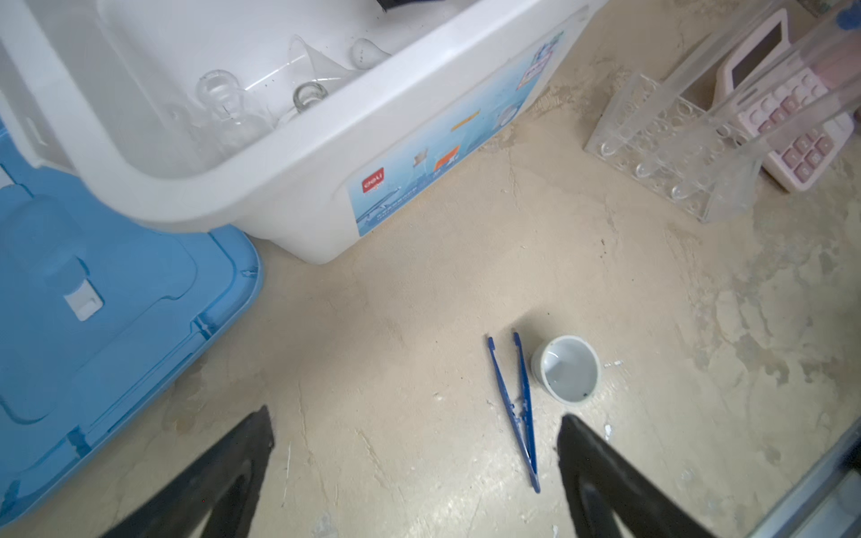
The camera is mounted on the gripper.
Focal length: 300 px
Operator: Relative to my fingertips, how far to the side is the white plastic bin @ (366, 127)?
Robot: 15 mm left, roughly.
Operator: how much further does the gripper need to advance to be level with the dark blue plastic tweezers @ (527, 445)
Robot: 86 mm.
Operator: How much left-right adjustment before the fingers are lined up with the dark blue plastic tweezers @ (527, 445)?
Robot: That's 91 mm right.
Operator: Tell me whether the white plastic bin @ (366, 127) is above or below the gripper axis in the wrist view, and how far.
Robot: Moving 79 mm up aligns it.
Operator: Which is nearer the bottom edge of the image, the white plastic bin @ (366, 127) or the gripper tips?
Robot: The gripper tips are closer to the bottom edge than the white plastic bin @ (366, 127).
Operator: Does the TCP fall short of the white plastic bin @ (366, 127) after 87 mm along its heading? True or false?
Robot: False
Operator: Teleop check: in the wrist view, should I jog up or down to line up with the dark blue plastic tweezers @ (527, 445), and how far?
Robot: 138 mm down relative to the gripper axis.
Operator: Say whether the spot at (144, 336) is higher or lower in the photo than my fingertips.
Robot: In the photo, the spot at (144, 336) appears higher than the fingertips.
